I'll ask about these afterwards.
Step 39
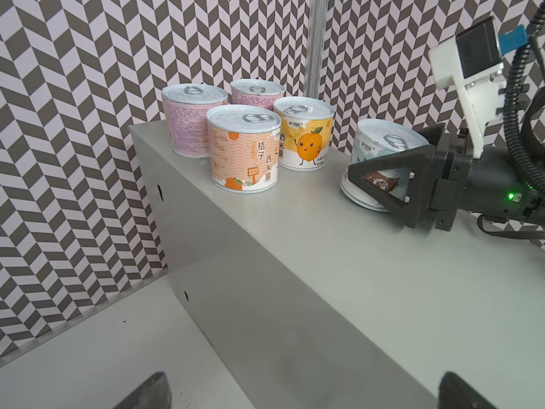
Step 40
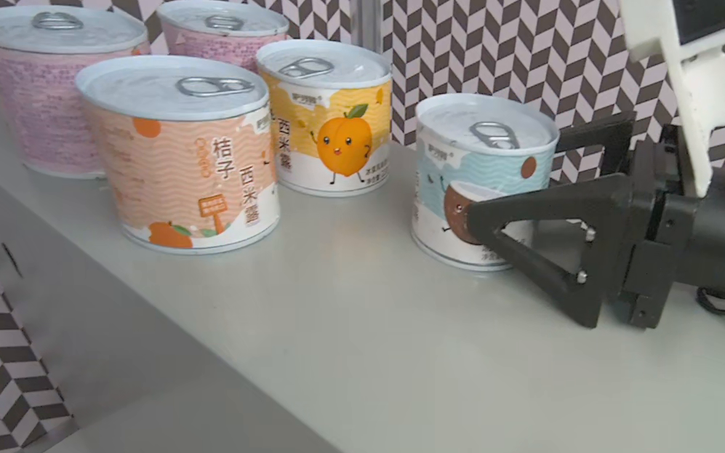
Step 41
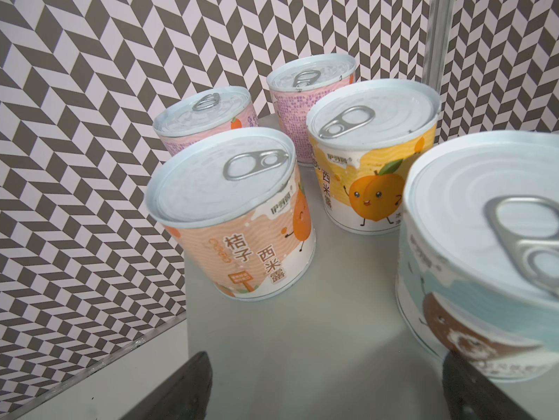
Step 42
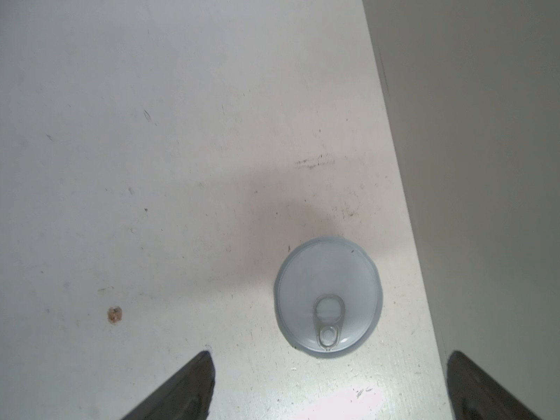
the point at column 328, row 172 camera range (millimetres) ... 234
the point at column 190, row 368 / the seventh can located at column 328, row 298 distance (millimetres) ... 91
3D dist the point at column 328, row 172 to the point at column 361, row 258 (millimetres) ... 104
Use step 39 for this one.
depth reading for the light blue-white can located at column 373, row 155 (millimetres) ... 251
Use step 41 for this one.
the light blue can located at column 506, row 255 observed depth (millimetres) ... 54
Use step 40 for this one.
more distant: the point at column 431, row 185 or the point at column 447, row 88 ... point at column 447, row 88
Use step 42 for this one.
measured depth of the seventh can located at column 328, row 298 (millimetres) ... 149
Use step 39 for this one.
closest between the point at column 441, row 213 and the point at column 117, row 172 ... point at column 441, row 213
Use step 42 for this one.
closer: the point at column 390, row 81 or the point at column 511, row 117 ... point at column 511, row 117
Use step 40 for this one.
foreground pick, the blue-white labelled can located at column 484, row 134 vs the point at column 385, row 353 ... point at column 385, row 353
